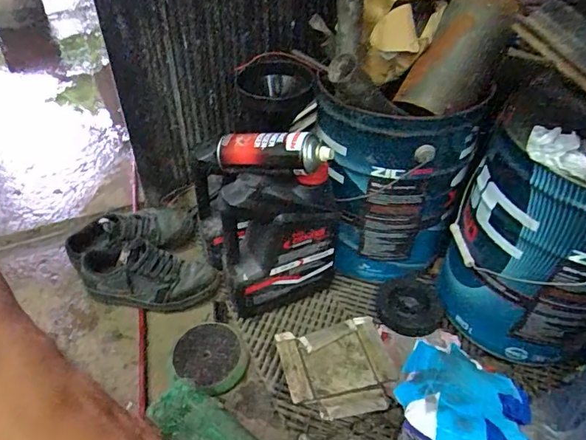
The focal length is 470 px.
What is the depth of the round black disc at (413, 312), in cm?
87.2
